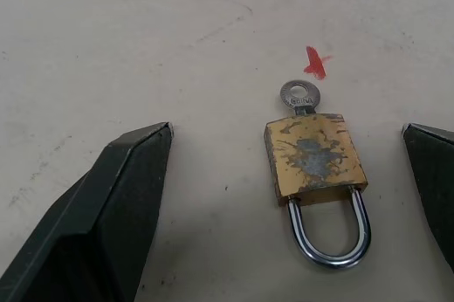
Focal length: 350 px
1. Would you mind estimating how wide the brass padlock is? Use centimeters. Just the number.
2.4
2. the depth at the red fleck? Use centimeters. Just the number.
12.2
